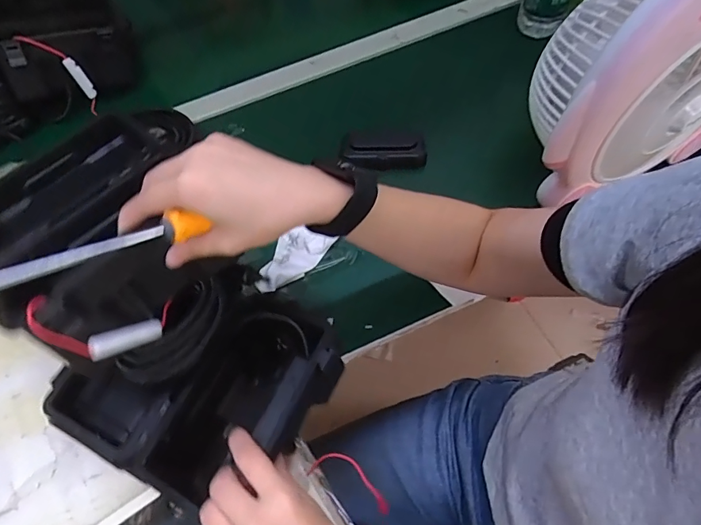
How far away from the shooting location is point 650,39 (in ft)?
1.189

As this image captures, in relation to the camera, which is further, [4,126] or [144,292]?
[4,126]

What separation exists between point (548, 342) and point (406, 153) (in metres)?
0.774

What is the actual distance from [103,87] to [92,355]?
18.99 inches

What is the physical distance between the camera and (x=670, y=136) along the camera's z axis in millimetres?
474

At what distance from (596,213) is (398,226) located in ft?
0.460

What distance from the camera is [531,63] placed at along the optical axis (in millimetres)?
736

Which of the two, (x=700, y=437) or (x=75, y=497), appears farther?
(x=75, y=497)

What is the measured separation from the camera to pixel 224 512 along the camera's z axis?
297mm

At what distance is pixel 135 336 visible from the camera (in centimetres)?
34.1

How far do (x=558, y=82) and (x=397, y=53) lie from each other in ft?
0.935

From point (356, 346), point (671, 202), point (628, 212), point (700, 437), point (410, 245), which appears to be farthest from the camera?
point (356, 346)

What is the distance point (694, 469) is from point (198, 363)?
1.105 feet

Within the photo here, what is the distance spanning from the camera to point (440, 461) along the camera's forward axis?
0.557 meters

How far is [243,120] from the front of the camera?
0.641 meters

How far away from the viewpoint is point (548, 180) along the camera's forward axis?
50.6cm

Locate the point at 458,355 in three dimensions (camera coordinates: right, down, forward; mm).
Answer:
(271, 235, 1172)

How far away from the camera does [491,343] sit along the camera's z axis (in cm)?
115.3

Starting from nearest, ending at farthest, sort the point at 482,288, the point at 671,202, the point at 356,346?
the point at 671,202
the point at 482,288
the point at 356,346

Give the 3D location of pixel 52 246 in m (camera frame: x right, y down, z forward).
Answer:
(-0.241, -0.013, 0.357)

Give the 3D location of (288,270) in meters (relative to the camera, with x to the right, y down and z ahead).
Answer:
(-0.071, 0.009, 0.516)

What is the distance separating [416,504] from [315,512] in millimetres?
301

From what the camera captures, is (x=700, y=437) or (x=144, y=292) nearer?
(x=700, y=437)
